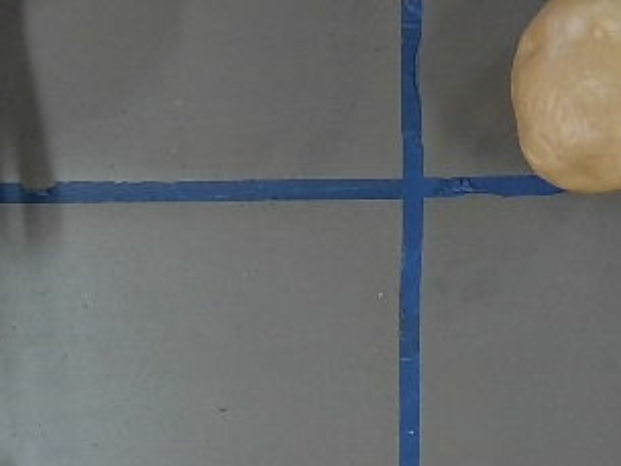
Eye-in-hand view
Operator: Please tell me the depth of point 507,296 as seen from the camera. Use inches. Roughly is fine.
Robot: Approximately 18 in.
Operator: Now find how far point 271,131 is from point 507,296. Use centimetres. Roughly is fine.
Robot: Approximately 14 cm.
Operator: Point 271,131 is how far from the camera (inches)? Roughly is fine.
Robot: Approximately 18 in.
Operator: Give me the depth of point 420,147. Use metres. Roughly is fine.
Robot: Approximately 0.46 m.
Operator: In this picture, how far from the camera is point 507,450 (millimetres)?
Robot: Approximately 470 mm.
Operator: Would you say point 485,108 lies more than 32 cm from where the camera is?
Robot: Yep.
